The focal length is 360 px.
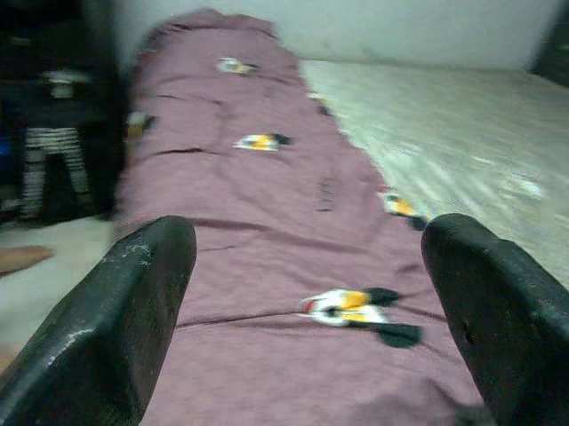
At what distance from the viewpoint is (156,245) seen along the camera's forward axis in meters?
0.075

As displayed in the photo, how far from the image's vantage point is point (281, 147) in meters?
0.805

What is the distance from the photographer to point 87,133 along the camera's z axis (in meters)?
1.034

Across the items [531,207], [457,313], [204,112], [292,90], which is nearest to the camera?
[457,313]

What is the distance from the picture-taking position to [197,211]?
59.4cm

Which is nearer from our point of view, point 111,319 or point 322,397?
point 111,319

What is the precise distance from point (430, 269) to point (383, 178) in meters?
0.675

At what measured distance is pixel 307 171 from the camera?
735 millimetres

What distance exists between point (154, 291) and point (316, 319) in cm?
39.9

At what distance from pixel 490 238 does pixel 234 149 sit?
0.737m

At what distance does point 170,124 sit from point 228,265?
0.471m

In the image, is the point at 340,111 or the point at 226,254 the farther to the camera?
the point at 340,111

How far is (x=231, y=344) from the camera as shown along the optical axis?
41.3cm

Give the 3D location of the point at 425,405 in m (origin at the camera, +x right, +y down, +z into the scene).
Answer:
(0.146, 0.203, 0.378)

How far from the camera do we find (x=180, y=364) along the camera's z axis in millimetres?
390

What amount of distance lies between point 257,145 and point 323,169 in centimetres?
16.2

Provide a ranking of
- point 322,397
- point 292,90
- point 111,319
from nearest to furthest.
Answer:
1. point 111,319
2. point 322,397
3. point 292,90

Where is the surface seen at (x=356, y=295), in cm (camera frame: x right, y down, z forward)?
(9.3, 11.2, 48.5)

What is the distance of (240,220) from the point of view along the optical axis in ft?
1.915

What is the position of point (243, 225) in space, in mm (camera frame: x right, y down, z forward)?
(-70, 20, 576)

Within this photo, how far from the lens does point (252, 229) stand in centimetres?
57.7

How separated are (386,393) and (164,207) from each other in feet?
1.414

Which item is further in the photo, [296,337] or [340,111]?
[340,111]
